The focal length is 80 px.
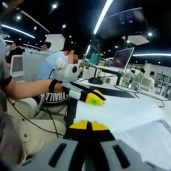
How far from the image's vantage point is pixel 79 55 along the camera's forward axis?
2.685 feet

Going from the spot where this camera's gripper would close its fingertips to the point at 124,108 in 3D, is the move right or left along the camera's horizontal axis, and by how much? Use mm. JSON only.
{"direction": "right", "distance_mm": 105}

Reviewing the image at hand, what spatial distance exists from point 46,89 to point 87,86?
0.532 ft

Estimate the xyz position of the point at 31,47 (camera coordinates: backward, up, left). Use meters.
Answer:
(-4.341, 3.058, 4.498)

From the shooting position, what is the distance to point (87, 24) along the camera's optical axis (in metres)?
2.564

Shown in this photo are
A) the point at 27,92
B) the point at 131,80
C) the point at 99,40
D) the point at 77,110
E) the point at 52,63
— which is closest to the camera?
the point at 77,110

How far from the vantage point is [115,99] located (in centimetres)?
27.2

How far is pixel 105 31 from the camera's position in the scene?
75.0cm

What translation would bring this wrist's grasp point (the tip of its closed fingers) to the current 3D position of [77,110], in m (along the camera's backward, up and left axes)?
(-0.038, -0.001, 0.036)

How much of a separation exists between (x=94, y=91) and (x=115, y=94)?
162 millimetres

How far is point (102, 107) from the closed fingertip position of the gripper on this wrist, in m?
0.077

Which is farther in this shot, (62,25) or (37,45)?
(37,45)

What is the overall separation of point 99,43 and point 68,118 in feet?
6.174

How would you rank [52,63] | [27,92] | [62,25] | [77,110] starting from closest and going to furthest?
[77,110]
[27,92]
[52,63]
[62,25]

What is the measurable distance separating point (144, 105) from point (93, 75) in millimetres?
1775

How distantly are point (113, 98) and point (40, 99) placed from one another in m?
0.593

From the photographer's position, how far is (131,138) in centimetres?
8.8

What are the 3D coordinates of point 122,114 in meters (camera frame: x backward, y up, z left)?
(-0.168, -0.076, -0.094)

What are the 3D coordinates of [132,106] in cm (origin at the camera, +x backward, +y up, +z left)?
(-22.7, -7.6, -16.8)

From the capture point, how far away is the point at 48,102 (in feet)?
2.106

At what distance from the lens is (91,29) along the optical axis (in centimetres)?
299.6

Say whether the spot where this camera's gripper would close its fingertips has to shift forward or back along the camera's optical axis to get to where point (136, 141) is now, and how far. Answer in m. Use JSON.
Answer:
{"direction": "back", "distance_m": 0.047}

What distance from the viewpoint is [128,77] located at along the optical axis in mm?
3821

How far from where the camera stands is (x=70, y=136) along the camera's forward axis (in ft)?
0.210

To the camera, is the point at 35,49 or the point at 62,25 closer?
the point at 62,25

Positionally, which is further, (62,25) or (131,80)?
(131,80)

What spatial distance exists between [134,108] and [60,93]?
0.631 metres
